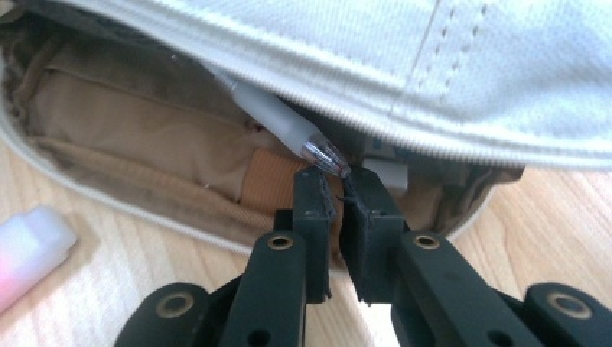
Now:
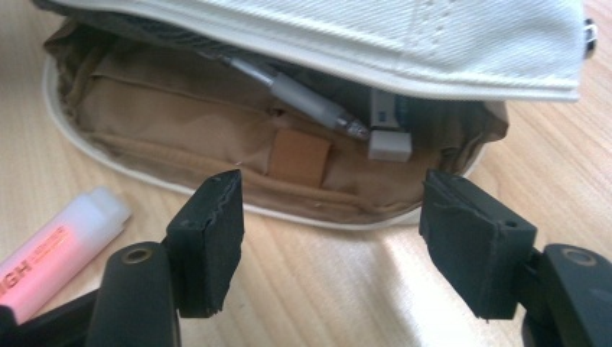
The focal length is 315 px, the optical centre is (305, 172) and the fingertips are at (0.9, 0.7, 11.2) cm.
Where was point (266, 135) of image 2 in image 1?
[241, 154]
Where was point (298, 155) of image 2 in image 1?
[275, 182]
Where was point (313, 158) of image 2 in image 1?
[292, 187]
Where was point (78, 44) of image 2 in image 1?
[30, 31]
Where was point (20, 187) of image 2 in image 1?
out of view
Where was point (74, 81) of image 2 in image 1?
[24, 74]
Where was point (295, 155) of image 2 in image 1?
[271, 182]
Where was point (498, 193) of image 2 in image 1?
[504, 240]
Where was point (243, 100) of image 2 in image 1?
[219, 110]
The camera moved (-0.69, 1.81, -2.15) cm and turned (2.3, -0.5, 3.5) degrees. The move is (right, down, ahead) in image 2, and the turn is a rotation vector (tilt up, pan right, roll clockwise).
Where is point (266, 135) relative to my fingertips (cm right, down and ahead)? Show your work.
Same point in image 1: (241, 154)
Lens distortion: small
Corrected for the turn = (241, 154) rotated by (-2.3, 0.5, -3.5) degrees = (243, 171)
Shift in y = 171 - 135 = 36 px
Pixels from centre = 171 - 172 = -1 px
Depth = (focal length · move down - pixels from centre · move ahead) / shift = (315 · 1.81 - (-1) · (-2.15)) / 36 = (570.15 - 2.15) / 36 = 568 / 36 = 15.8 cm
Right of the camera = (x - centre x) · depth / focal length = (266 - 305) · 15.8 / 315 = -2.0 cm
Down from the camera = (y - centre y) · depth / focal length = (135 - 172) · 15.8 / 315 = -1.9 cm
From the fingertips = (right, down, depth) - fingertips = (-2.0, -1.9, 15.8) - (0.9, 0.7, 11.2) = (-2.9, -2.6, 4.6) cm
Would closing now pinch that exact spot? no
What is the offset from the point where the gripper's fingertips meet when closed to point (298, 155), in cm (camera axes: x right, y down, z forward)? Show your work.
Same point in image 1: (275, 182)
Lens distortion: small
Corrected for the turn = (275, 182) rotated by (-2.3, 0.5, -3.5) degrees = (279, 196)
Shift in y = 196 - 155 = 41 px
Pixels from centre = 196 - 172 = 24 px
Depth = (focal length · move down - pixels from centre · move ahead) / shift = (315 · 1.81 - 24 · (-2.15)) / 41 = (570.15 - (-51.6)) / 41 = 621.75 / 41 = 15.2 cm
Right of the camera = (x - centre x) · depth / focal length = (298 - 305) · 15.2 / 315 = -0.3 cm
Down from the camera = (y - centre y) · depth / focal length = (155 - 172) · 15.2 / 315 = -0.8 cm
From the fingertips = (right, down, depth) - fingertips = (-0.3, -0.8, 15.2) - (0.9, 0.7, 11.2) = (-1.2, -1.5, 4.0) cm
Would closing now pinch that exact spot? no
